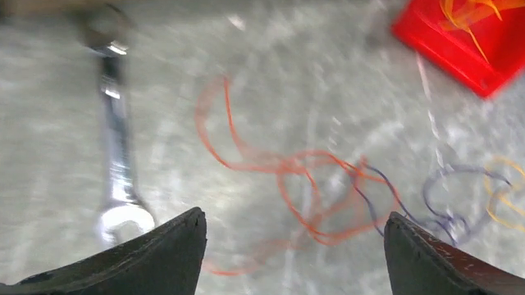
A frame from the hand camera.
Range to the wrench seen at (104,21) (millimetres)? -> 323 millimetres.
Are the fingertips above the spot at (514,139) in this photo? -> No.
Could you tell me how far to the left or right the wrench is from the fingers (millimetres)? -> Left by 185 millimetres.
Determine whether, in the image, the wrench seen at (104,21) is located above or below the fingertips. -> Above.
